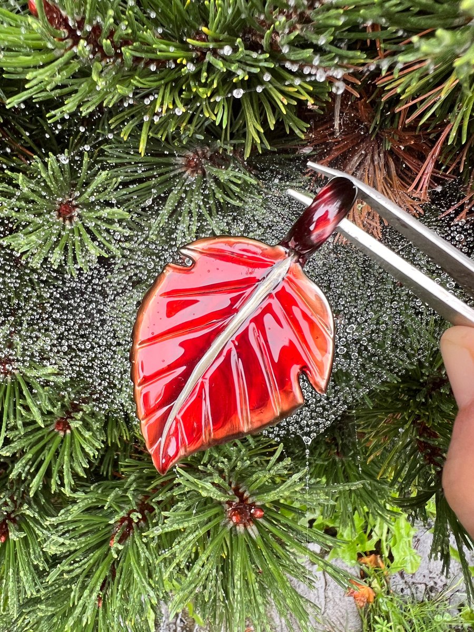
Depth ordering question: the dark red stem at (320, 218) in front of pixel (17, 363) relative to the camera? yes
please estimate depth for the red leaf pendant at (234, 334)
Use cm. It's roughly 9.3 centimetres from the lens.
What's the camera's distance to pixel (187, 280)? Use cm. The depth is 9.1 centimetres.
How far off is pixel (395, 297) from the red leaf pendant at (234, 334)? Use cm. Roughly 5.0 centimetres in a straight line.
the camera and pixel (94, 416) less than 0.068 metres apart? no
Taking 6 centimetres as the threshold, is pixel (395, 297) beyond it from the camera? yes
